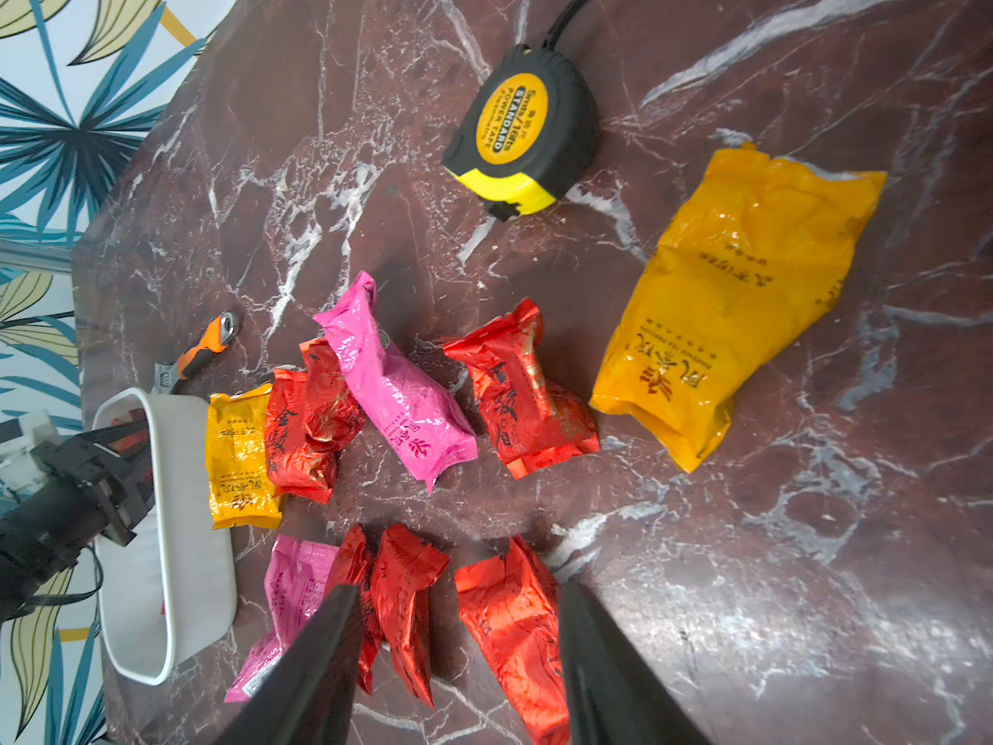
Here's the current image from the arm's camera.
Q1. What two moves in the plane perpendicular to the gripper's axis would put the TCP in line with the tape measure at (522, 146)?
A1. The sideways and vertical offset from the gripper's axis to the tape measure at (522, 146) is 30 mm to the right and 87 mm up.

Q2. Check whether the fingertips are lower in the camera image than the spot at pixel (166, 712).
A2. No.

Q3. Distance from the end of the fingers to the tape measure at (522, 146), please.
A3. 187 mm from the fingertips.

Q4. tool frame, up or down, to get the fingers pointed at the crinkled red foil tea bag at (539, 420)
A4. In the tool frame, the vertical direction toward the crinkled red foil tea bag at (539, 420) is down.

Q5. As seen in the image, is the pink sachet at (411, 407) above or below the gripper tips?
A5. The pink sachet at (411, 407) appears above the gripper tips in the image.

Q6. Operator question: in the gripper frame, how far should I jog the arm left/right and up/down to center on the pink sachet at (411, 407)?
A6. The in-plane displacement from the gripper axis to the pink sachet at (411, 407) amounts to 27 mm to the left and 37 mm down.

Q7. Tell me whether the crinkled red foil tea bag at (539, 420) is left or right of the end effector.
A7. My answer: right.

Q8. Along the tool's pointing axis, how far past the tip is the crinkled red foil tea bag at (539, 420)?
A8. Around 105 mm to go.

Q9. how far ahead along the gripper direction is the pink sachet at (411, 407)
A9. Approximately 140 mm.

